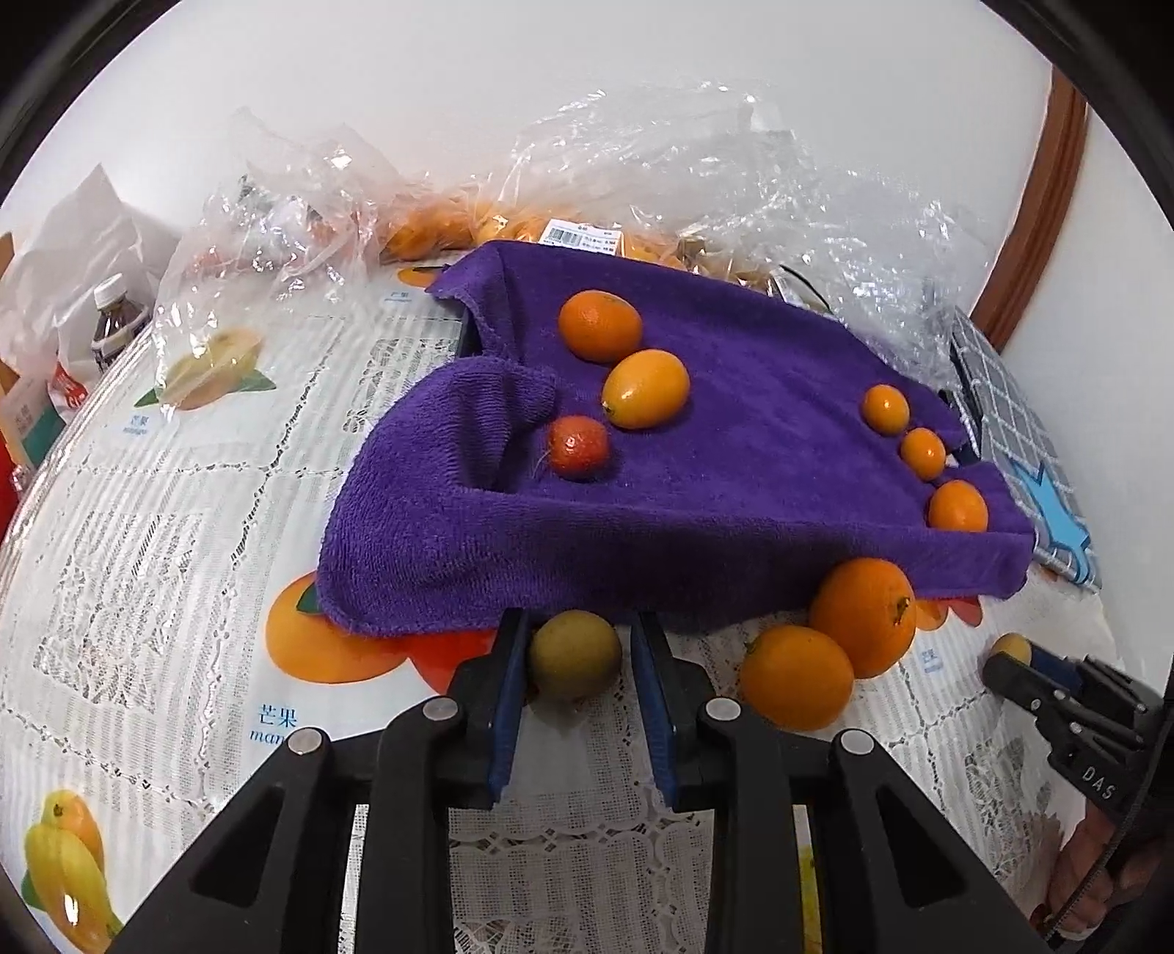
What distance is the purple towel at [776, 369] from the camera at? Close to 26.4 centimetres.
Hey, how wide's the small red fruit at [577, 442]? 2.1 centimetres or so.
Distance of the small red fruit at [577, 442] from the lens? 15.0 centimetres from the camera.
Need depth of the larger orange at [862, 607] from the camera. Its depth is about 11.9 centimetres.
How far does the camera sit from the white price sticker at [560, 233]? Roughly 29.3 centimetres.
